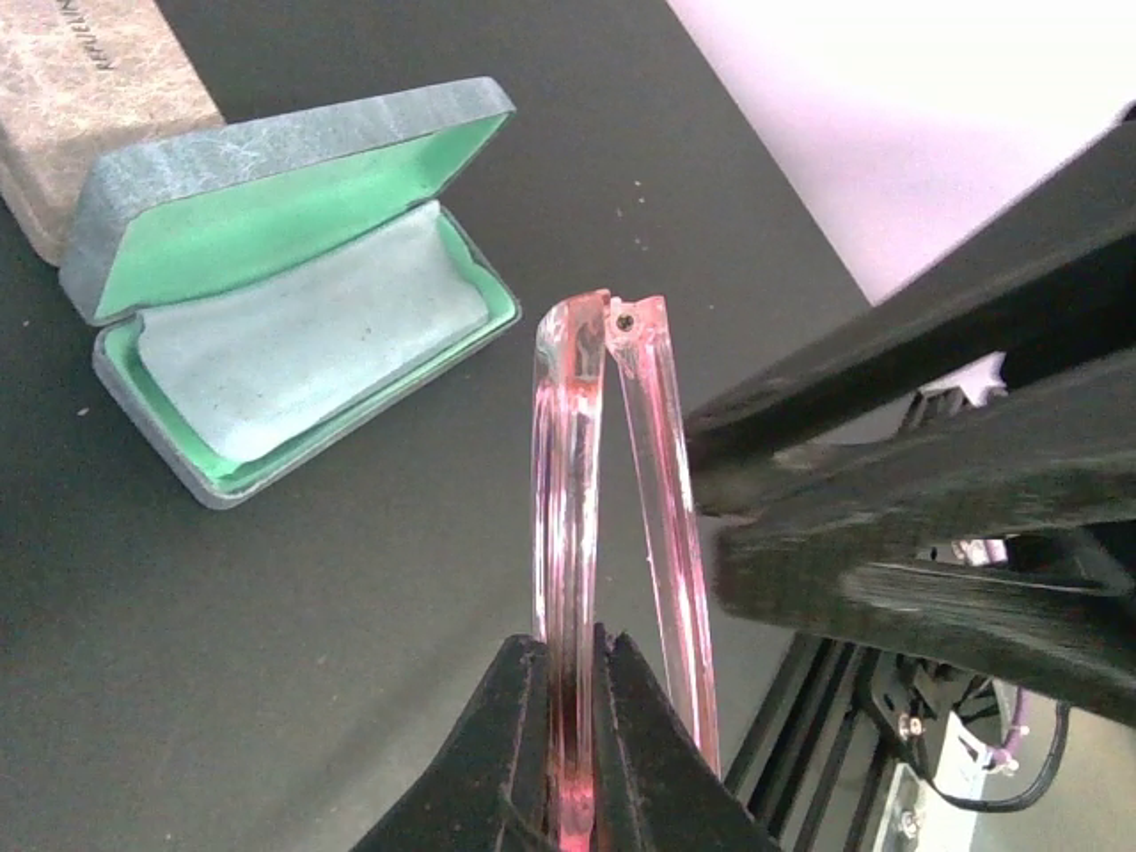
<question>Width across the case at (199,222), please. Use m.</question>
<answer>Roughly 0.108 m.</answer>
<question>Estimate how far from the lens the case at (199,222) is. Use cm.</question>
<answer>It's about 19.6 cm away.</answer>
